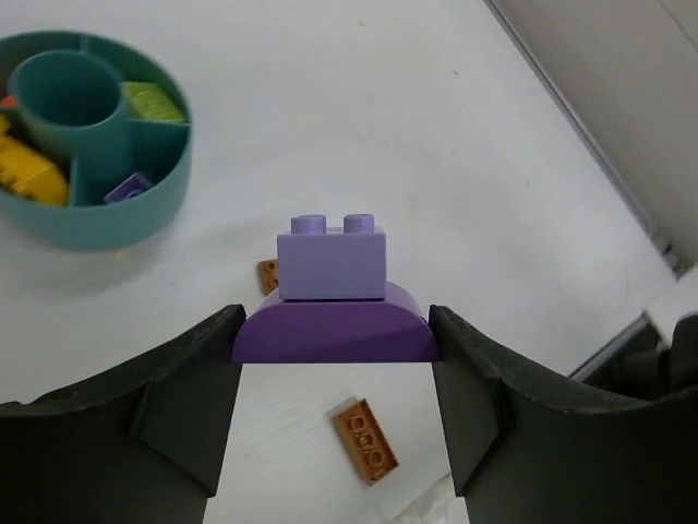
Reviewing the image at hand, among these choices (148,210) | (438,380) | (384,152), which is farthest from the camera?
(384,152)

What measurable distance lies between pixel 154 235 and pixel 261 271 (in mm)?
98

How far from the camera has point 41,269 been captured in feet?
1.092

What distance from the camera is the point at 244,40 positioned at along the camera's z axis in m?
0.490

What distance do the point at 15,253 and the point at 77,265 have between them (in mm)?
44

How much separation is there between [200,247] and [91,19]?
270 mm

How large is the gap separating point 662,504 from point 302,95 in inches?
20.02

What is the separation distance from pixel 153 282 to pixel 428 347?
0.301m

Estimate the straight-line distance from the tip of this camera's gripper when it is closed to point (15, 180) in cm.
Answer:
24.3

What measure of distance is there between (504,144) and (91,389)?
1.982 ft

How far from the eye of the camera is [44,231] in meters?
0.299

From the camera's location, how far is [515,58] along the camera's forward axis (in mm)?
676

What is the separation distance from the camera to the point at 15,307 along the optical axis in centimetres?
31.8

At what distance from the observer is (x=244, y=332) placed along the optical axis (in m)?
0.128

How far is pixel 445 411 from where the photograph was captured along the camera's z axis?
124 millimetres

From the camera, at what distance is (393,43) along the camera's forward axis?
1.911 feet

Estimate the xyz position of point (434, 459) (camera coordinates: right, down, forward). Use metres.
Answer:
(0.076, 0.176, 0.392)

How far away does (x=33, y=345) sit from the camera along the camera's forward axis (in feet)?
1.027

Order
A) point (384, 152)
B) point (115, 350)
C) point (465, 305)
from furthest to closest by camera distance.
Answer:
point (384, 152), point (465, 305), point (115, 350)

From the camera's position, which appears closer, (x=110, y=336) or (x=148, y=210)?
(x=148, y=210)

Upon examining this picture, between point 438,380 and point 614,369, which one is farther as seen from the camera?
point 614,369

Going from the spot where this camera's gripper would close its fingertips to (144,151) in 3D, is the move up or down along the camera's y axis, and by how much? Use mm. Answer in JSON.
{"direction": "up", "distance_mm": 107}

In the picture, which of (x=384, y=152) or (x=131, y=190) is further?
(x=384, y=152)

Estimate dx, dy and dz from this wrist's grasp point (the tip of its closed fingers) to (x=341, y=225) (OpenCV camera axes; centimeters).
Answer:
(-0.5, -6.1, 29.6)

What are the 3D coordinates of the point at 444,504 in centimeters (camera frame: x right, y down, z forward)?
(8.2, 21.0, 37.6)

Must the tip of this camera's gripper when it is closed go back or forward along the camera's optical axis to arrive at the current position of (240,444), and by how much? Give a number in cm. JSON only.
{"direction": "forward", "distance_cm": 19.0}

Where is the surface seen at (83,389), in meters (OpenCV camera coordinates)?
(-0.050, 0.022, 0.078)
